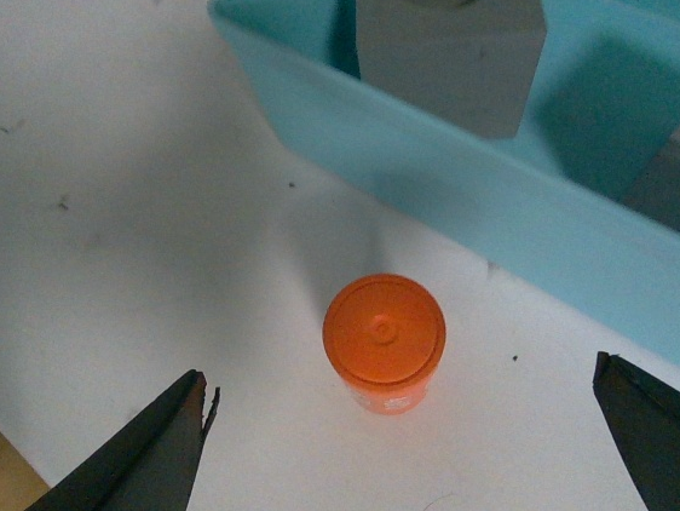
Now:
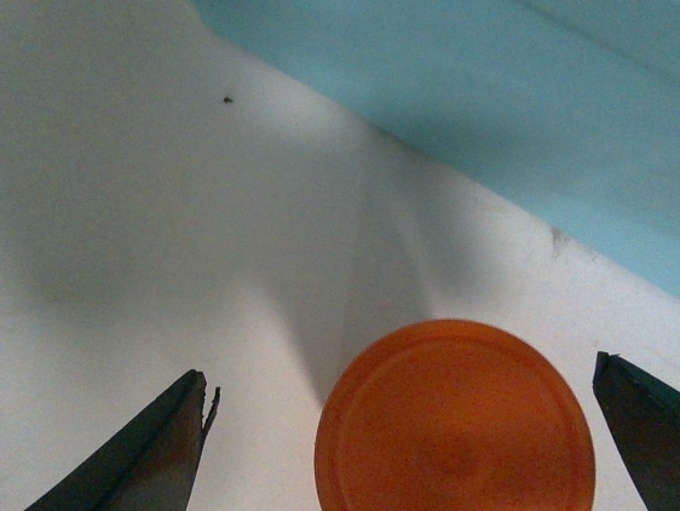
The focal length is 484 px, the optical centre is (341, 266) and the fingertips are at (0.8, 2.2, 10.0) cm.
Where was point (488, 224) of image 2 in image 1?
[446, 258]
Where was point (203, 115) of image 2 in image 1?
[276, 194]
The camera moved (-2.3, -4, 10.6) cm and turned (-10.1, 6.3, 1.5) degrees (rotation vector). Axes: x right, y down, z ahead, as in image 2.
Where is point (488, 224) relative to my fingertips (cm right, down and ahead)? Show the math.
Match in image 1: (446, 258)
Lens distortion: small
Without the rotation = (446, 258) rotated by (10.1, -6.3, -1.5) degrees = (391, 170)
Shift in x = 391 − 488 = -97 px
Pixels from centre = 391 − 341 = 50 px
Depth = (focal length × move right − pixels from centre × move ahead) ÷ shift = (484 × (-2.3) − 50 × 10.6) ÷ (-97) = (-1113.2 − 530) ÷ (-97) = -1643.2 ÷ (-97) = 16.9 cm
Right of the camera = (x − centre x) × depth ÷ focal length = (488 − 341) × 16.9 ÷ 484 = 5.1 cm
Down from the camera = (y − centre y) × depth ÷ focal length = (224 − 266) × 16.9 ÷ 484 = -1.5 cm
Offset = (right, down, depth) − fingertips = (5.1, -1.5, 16.9) − (0.8, 2.2, 10.0) = (4.3, -3.7, 6.9) cm
If I closed now, would that point be between the fingertips? no
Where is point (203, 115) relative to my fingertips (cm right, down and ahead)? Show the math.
Match in image 1: (276, 194)
Lens distortion: small, but the parallax is too slight for a reliable depth
Depth by eye ≈ 18.1 cm
Right of the camera = (x − centre x) × depth ÷ focal length = (203 − 341) × 18.1 ÷ 484 = -5.2 cm
Down from the camera = (y − centre y) × depth ÷ focal length = (115 − 266) × 18.1 ÷ 484 = -5.6 cm
Offset = (right, down, depth) − fingertips = (-5.2, -5.6, 18.1) − (0.8, 2.2, 10.0) = (-6.0, -7.8, 8.1) cm
If I closed now, would that point be between the fingertips? no
